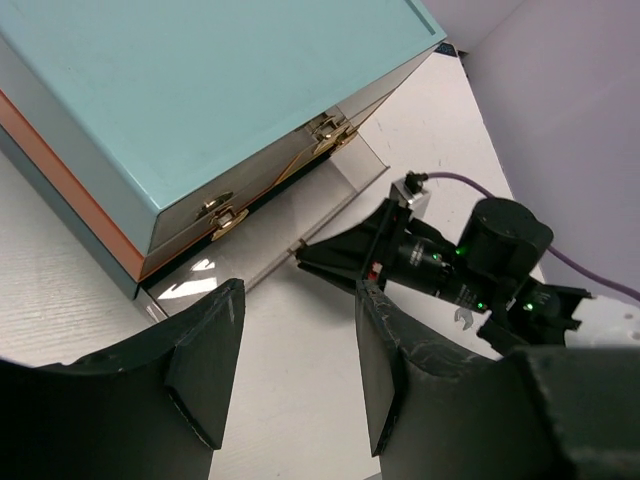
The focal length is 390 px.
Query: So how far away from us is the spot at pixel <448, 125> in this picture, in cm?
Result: roughly 72.3 centimetres
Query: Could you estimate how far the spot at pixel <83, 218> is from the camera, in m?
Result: roughly 0.306 metres
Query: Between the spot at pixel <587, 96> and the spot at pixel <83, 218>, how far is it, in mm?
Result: roughly 788 millimetres
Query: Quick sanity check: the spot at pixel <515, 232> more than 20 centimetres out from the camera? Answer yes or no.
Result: yes
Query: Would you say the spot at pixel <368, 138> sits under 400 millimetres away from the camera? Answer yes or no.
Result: no
